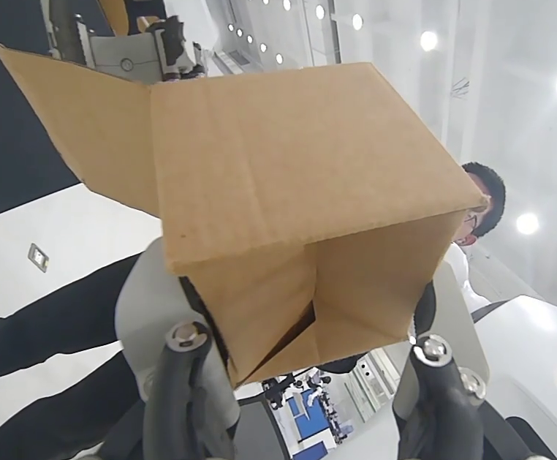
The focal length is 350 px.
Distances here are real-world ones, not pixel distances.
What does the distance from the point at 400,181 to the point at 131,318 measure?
81 mm

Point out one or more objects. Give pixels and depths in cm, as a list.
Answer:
- carton [286, 164]: 9.4 cm

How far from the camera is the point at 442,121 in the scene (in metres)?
4.558

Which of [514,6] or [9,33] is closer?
[9,33]

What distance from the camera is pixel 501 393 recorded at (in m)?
0.247

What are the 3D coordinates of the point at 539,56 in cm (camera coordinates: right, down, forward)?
(248.4, -167.8, 313.3)

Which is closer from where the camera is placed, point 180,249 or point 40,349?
point 180,249

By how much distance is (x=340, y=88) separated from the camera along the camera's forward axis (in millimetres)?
117

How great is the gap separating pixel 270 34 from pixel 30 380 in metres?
7.025

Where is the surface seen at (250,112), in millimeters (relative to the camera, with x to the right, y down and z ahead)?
(-8, -35, 109)

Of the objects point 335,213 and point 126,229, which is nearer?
point 335,213

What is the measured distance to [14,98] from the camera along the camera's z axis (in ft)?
2.878

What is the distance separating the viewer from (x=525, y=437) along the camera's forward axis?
22.4 cm

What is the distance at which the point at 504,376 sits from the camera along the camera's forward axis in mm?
252

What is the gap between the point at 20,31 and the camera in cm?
80.9

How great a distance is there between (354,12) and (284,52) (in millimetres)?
1950

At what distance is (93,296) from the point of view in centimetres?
86.0
